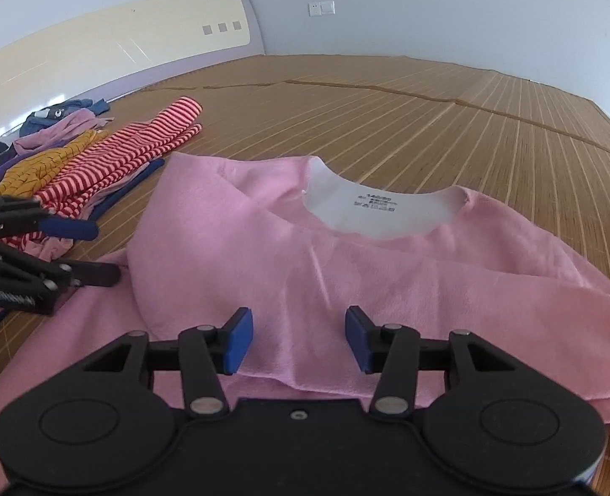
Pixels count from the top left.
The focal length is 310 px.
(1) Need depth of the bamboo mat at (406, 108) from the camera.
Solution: 510 mm
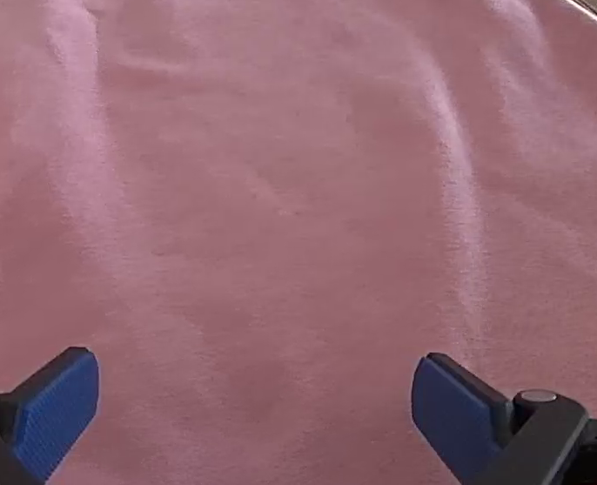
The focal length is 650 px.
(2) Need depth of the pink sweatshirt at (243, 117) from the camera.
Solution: 233 mm
